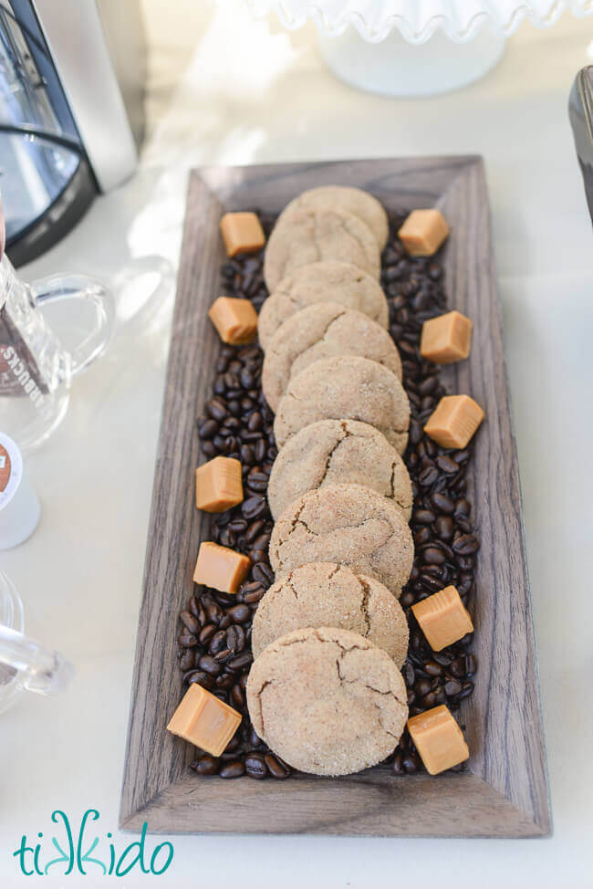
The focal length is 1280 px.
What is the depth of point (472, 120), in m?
0.814
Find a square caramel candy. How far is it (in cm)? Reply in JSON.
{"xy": [204, 720], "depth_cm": 57.6}
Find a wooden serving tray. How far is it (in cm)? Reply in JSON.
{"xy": [499, 562], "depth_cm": 60.6}
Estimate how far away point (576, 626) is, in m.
0.631
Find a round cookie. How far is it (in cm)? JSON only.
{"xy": [327, 700], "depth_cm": 55.1}
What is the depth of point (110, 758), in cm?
61.2
